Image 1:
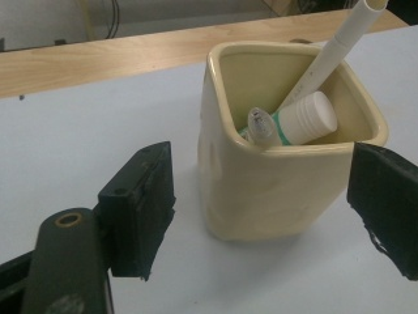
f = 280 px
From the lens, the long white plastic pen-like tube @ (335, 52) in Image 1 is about 146 mm away.
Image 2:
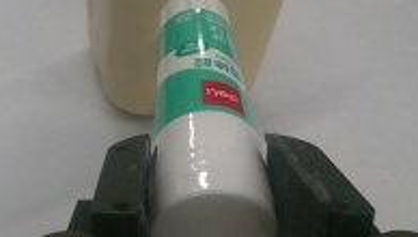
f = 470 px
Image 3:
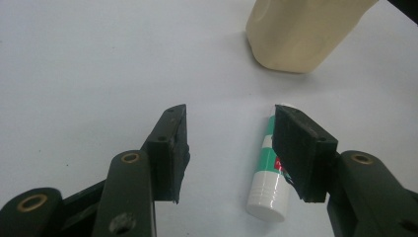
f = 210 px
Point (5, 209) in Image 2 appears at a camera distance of 191 mm.
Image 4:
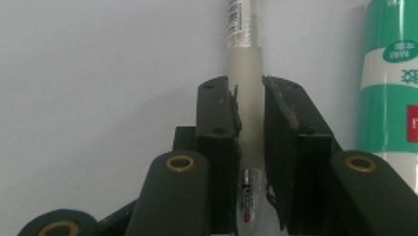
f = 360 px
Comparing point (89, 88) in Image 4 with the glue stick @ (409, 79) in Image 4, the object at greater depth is point (89, 88) in Image 4.
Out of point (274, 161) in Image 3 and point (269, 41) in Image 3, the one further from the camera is point (269, 41) in Image 3.
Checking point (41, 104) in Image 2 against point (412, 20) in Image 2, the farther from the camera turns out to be point (412, 20) in Image 2.
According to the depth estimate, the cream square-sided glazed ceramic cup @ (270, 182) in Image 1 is 131 mm from the camera.
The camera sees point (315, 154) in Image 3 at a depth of 74 mm.
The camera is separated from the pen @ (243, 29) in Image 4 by 115 mm.
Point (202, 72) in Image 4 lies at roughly 118 mm from the camera.
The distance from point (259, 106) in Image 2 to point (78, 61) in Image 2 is 108 mm.
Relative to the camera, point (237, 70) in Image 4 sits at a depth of 101 mm.
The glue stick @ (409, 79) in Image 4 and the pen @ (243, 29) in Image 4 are 50 mm apart.
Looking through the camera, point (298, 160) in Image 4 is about 78 mm away.
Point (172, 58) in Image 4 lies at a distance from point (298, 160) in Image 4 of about 64 mm.
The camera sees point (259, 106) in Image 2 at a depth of 272 mm.
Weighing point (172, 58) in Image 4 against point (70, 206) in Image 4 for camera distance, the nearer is point (70, 206) in Image 4.
